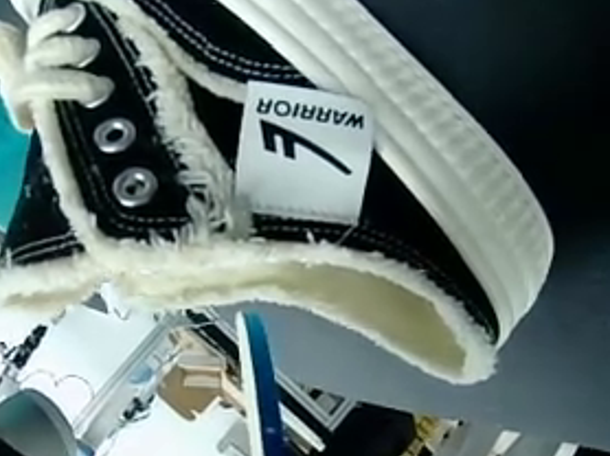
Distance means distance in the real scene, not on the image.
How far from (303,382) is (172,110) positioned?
61.3 cm

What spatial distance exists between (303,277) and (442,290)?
0.067 metres

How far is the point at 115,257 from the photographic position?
0.334 ft

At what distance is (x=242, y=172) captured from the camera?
117 millimetres

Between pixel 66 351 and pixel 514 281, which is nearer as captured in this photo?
pixel 514 281

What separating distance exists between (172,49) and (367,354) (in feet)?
0.987

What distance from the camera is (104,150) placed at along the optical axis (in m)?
0.115

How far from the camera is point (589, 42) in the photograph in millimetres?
90

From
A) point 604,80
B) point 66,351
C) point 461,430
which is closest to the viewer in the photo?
point 604,80

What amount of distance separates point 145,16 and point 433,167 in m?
0.095

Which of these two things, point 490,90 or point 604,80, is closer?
point 604,80

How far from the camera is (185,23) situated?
0.125 metres

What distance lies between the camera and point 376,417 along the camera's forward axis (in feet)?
6.024

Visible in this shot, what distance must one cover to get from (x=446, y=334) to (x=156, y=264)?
10.5 cm

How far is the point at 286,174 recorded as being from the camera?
119 mm

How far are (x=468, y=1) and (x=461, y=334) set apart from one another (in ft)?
0.316

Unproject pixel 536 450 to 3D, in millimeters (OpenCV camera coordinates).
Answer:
(779, 681, 1242)

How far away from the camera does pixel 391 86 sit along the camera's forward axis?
0.130 metres

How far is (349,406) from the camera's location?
57.30 inches

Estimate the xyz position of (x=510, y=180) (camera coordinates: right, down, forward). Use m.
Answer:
(0.064, -0.017, 0.135)

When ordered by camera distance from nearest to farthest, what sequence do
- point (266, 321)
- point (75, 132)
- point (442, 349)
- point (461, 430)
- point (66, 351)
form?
point (75, 132), point (442, 349), point (266, 321), point (461, 430), point (66, 351)

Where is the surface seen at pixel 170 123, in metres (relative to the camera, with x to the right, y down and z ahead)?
(-0.036, -0.029, 0.120)
